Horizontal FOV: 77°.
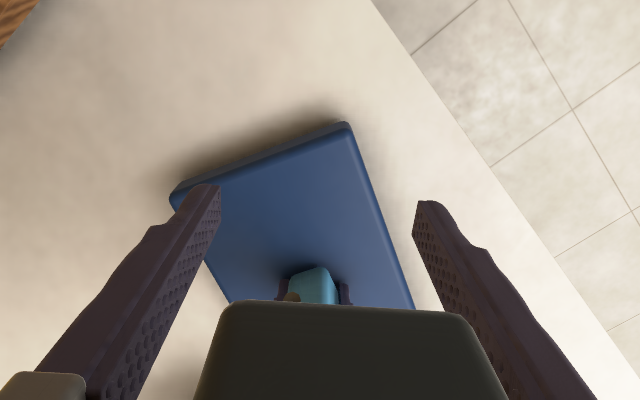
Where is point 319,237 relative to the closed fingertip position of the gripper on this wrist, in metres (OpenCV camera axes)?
(0.000, 0.039, 0.295)

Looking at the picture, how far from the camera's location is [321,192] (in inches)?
17.35

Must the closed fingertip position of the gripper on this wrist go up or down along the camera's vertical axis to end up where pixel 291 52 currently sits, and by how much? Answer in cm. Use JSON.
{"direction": "up", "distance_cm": 16.2}

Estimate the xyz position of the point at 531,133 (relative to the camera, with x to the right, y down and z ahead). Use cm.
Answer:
(73.6, -23.2, 139.6)

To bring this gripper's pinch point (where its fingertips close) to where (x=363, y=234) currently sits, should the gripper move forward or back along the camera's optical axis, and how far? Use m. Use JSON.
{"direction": "forward", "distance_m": 0.294}

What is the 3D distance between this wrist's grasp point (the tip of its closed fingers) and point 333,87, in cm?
30.4

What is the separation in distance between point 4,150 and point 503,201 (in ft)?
1.980

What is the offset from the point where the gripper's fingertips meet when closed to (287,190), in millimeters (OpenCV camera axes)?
(-35, -15, 271)

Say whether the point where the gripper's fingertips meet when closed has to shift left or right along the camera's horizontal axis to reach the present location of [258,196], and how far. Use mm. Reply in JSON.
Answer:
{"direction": "left", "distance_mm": 67}

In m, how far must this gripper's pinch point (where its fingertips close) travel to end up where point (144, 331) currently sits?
0.091

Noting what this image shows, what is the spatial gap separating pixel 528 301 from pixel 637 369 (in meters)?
1.861

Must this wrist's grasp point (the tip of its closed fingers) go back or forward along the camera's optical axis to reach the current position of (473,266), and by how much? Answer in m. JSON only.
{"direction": "back", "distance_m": 0.048}

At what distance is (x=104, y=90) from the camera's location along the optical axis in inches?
17.46

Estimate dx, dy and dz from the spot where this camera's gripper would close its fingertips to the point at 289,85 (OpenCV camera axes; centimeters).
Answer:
(-3.3, -13.1, 27.4)

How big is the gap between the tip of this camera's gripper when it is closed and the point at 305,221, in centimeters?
28.8

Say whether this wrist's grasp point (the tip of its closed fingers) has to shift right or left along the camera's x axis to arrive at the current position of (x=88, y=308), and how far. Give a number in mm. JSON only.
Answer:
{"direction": "left", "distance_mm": 52}

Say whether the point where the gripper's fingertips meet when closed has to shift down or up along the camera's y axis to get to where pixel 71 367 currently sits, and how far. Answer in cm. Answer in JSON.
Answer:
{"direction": "down", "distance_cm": 2.7}

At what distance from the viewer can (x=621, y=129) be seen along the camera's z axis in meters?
1.392

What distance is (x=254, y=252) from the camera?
472 millimetres

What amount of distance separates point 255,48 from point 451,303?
1.236 ft
